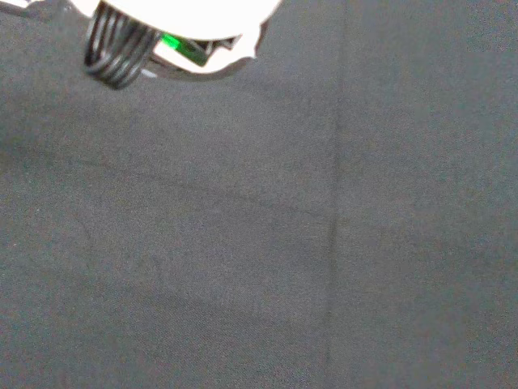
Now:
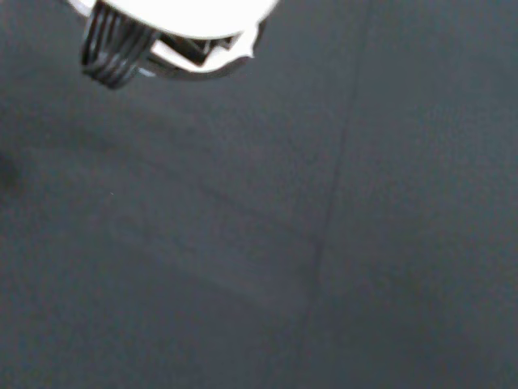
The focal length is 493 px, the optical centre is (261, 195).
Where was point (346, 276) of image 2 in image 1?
[376, 253]
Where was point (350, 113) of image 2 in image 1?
[343, 54]
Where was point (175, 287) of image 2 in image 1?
[139, 313]
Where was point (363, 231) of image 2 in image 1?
[389, 192]
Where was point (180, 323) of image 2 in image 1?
[152, 360]
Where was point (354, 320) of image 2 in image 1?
[398, 309]
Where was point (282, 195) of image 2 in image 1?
[271, 168]
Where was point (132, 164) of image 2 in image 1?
[62, 168]
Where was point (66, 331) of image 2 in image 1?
out of view
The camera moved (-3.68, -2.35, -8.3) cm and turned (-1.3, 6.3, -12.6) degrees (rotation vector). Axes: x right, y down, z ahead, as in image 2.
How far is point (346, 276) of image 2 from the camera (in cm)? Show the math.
In image 1: (376, 253)
Lens distortion: small
With the camera's turn undone = (376, 253) rotated by (1.3, -6.3, 12.6) degrees = (306, 258)
Parallax in x = 306 - 346 = -40 px
Pixels from centre = 306 - 261 = 45 px
Depth = (focal length × move right - pixels from centre × move ahead) / parallax = (493 × (-3.68) - 45 × (-8.3)) / (-40) = (-1814.24 - (-373.5)) / (-40) = -1440.74 / (-40) = 36.0 cm
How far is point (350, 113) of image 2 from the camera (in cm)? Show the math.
In image 1: (343, 54)
Lens distortion: small
With the camera's turn undone = (343, 54) rotated by (1.3, -6.3, 12.6) degrees = (318, 59)
Parallax in y = 59 - 113 = -54 px
Pixels from centre = 59 - 195 = -136 px
Depth = (focal length × move down - pixels from centre × move ahead) / parallax = (493 × (-2.35) - (-136) × (-8.3)) / (-54) = (-1158.55 - 1128.8) / (-54) = -2287.35 / (-54) = 42.4 cm
